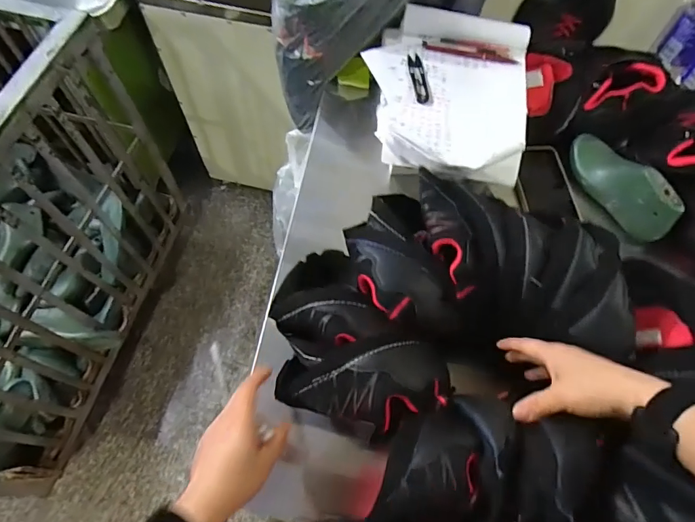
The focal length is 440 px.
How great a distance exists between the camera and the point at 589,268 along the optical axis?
44.0 centimetres

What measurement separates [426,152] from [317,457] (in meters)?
0.405

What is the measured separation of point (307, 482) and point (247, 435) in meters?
0.149

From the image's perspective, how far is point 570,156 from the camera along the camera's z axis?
704mm

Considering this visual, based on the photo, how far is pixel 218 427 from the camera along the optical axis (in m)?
0.389

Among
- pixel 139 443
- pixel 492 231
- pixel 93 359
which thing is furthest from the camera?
pixel 139 443

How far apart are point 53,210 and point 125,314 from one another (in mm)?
362

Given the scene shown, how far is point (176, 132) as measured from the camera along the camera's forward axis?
1.575 m

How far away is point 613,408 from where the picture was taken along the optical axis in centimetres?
37.1

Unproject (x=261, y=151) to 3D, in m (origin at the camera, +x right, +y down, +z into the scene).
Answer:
(-0.260, -0.330, 1.326)

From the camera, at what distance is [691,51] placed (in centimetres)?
70.5

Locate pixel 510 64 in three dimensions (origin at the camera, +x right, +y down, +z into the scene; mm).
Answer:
(248, -299, 668)

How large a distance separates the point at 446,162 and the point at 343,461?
39.7cm

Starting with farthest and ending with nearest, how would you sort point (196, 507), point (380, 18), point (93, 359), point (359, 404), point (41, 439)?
point (93, 359), point (41, 439), point (380, 18), point (359, 404), point (196, 507)

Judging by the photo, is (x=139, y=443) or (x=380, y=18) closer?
(x=380, y=18)

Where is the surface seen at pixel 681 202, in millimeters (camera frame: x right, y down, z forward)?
(457, -80, 600)

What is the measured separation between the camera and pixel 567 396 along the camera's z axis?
0.394 m

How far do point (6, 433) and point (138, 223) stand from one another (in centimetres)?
51.1

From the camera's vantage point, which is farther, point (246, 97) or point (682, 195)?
point (246, 97)

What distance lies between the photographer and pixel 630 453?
1.242ft

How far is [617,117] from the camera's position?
2.186 feet

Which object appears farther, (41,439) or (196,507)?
(41,439)

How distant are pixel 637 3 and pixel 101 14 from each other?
1.035 m
